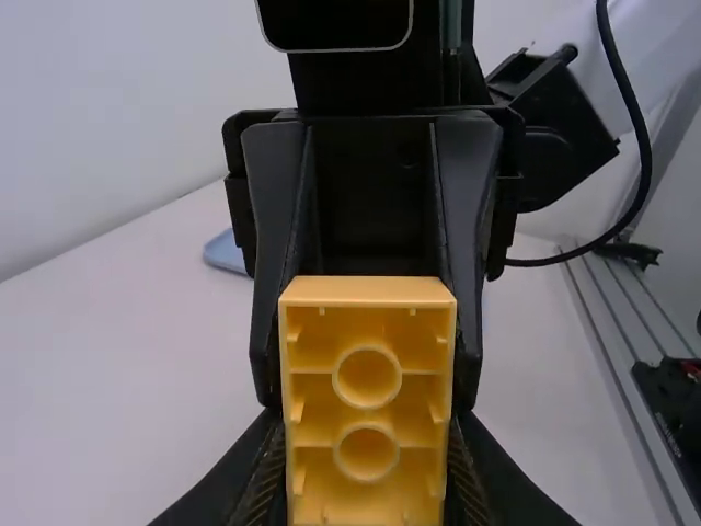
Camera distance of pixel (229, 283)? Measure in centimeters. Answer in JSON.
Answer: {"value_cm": 54.3}
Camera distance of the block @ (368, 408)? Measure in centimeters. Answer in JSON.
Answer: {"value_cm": 7.9}
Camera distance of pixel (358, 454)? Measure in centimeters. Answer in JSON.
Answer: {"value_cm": 8.3}
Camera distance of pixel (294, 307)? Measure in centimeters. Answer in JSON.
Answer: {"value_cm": 7.7}
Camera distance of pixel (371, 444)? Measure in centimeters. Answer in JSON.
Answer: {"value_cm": 8.3}
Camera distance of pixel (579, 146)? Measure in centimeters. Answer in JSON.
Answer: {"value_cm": 21.2}
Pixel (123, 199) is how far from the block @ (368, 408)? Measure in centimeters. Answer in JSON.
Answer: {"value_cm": 66.7}
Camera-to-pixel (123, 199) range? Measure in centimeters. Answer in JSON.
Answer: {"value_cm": 63.0}
